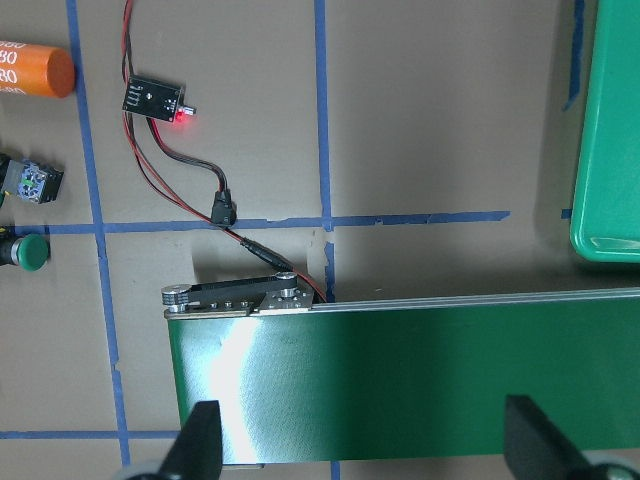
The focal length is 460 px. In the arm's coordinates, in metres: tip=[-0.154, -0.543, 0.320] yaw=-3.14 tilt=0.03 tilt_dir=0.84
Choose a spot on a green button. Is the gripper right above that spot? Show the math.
Green button: pixel (32, 249)
Going straight down, the gripper lands at: (342, 255)
Error right in the picture ~ -0.315 m
Error up in the picture ~ 0.015 m
Picture right, in the arm's axes = (cos(yaw), sin(yaw)) = (cos(-3.14), sin(-3.14)) = (-1.000, -0.002)
Picture up, in the arm's axes = (-sin(yaw), cos(yaw)) = (0.002, -1.000)
Move = error right * picture right + error up * picture up = -0.315 * (-1.000, -0.002) + 0.015 * (0.002, -1.000) = (0.315, -0.014) m
Goal = tip + move = (-0.154, -0.543) + (0.315, -0.014) = (0.161, -0.557) m
Length of the move = sqrt(0.315**2 + (-0.014)**2) = 0.315 m
Lined up (within 0.02 m)? 0.315 >= 0.02, so no
